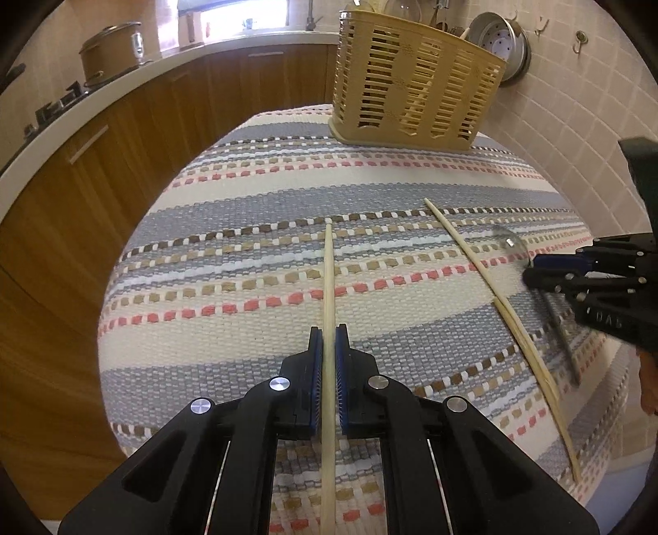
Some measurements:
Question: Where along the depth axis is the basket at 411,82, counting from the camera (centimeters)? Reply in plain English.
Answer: Relative to the camera, the basket at 411,82 sits at a depth of 18.3 centimeters.

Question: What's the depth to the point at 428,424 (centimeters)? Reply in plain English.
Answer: Measured from the camera, the point at 428,424 is 6.2 centimeters away.

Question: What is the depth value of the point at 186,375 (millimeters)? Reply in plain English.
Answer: Seen from the camera, the point at 186,375 lies at a depth of 113 millimeters.

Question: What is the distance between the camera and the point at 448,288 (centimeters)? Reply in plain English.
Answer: The estimated depth of the point at 448,288 from the camera is 15.7 centimeters.

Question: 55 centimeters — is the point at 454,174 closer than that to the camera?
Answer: yes

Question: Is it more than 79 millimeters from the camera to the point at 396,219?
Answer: yes

